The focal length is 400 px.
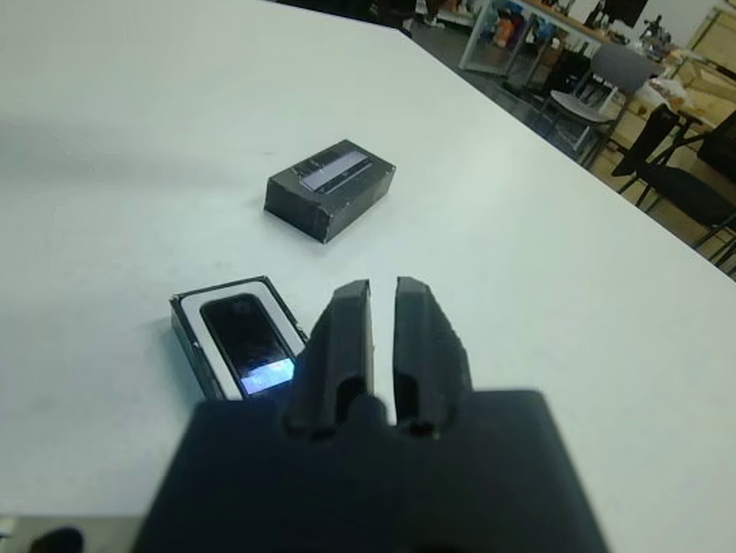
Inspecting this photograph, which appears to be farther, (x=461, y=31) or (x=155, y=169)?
(x=461, y=31)

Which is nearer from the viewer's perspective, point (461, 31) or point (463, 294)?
point (463, 294)

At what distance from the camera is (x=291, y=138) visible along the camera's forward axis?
1.307 ft

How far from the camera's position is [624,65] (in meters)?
2.779

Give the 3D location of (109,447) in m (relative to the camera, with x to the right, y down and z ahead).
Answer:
(-0.102, 0.068, 0.156)

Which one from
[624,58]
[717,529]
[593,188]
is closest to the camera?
[717,529]

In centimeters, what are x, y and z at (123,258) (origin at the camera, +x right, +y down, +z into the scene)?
(-13.7, -1.0, 23.0)

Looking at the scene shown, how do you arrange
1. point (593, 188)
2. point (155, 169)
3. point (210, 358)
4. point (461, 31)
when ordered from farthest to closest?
point (461, 31), point (593, 188), point (155, 169), point (210, 358)

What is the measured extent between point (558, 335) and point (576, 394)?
5.4 centimetres

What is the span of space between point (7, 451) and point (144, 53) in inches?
16.91

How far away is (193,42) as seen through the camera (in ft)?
1.644

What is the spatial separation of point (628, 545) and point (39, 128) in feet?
1.472

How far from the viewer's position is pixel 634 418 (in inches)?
10.01

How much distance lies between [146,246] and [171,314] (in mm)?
56

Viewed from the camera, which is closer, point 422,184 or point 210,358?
point 210,358

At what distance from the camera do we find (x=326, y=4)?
93.07 inches

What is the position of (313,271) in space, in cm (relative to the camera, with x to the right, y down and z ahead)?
(-3.6, -0.3, 26.8)

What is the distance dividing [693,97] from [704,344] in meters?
3.532

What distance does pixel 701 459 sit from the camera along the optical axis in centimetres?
24.5

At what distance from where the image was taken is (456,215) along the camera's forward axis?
0.388 m

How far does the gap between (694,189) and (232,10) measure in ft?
8.827

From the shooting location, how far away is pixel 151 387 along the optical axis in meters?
0.179

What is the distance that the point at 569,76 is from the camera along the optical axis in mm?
4061
